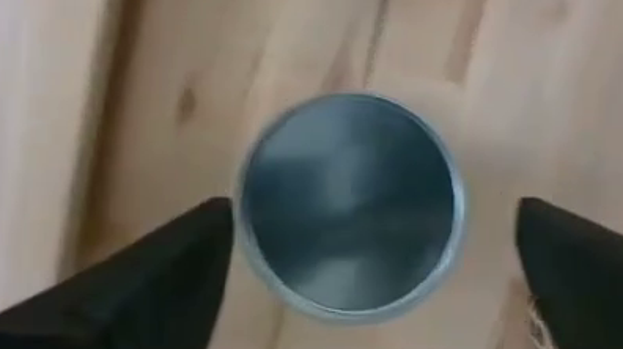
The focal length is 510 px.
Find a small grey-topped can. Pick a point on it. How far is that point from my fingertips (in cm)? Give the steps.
Where the fingertips would meet: at (377, 219), depth ~ 11.0 cm
Small grey-topped can: at (348, 183), depth ~ 13.9 cm
Ahead = object depth - fingertip depth = 13.9 - 11.0 = 2.9 cm
Right of the fingertips ~ -0.5 cm
Down from the fingertips ~ -0.5 cm
Distance = sqrt(ahead**2 + right**2 + down**2) = sqrt(2.9**2 + (-0.5)**2 + (-0.5)**2) = 3.0 cm
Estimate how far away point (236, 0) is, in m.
0.25
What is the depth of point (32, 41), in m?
0.22
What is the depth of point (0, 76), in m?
0.22
